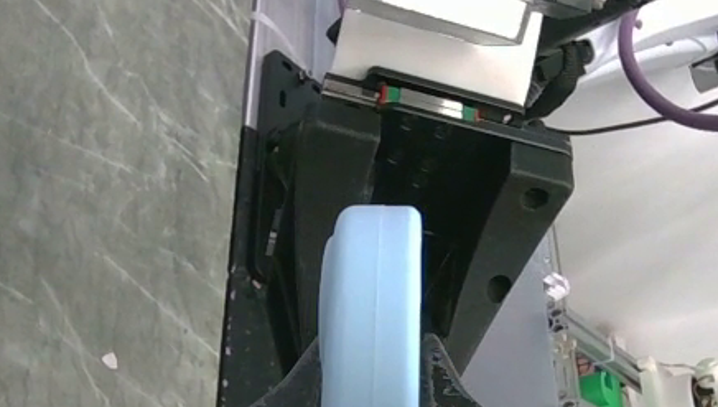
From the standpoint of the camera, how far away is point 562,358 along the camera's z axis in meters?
0.858

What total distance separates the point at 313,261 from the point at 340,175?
3.1 cm

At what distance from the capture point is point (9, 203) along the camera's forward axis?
370 mm

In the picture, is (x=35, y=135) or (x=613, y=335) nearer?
(x=35, y=135)

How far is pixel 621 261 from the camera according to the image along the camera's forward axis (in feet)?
5.871

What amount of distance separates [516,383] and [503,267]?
57.3 cm

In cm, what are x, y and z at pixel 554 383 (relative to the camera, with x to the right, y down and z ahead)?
(23.5, 21.5, 82.5)

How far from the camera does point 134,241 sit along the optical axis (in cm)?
42.1

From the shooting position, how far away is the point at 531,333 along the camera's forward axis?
82.2 cm

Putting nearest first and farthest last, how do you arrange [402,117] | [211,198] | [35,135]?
[402,117]
[35,135]
[211,198]

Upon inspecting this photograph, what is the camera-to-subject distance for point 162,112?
0.476m

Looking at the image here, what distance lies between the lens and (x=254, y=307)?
476mm

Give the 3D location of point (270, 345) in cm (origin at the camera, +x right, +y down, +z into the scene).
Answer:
(-5.8, 9.5, 47.6)

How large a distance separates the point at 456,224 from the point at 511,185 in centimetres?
3.5

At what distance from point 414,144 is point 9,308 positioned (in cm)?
24.0

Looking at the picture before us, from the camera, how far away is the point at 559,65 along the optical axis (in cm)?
33.5

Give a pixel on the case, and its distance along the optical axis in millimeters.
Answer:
(368, 356), 87 millimeters

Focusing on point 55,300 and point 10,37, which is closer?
point 55,300
